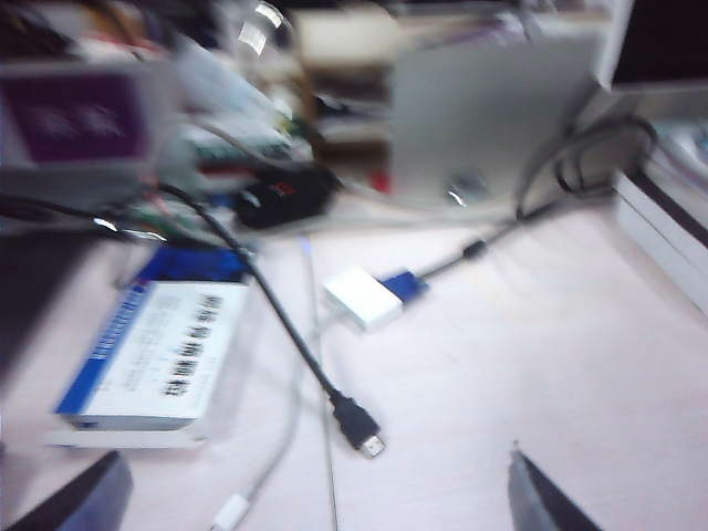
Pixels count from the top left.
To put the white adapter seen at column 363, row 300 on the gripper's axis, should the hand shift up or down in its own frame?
The gripper should go down.
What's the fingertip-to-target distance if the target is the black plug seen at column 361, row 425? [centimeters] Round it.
I estimate 24 centimeters.
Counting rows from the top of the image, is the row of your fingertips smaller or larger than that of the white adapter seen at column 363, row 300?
The row number is larger for the fingertips.
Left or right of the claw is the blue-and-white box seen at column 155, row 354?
Left.
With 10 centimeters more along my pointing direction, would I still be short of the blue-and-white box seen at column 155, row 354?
Yes
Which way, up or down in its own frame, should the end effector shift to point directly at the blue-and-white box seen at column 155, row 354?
It's down.
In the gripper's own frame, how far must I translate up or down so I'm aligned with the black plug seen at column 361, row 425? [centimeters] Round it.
It's 17 centimeters down in the gripper's frame.
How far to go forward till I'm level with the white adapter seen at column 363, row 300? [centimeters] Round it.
Around 29 centimeters to go.
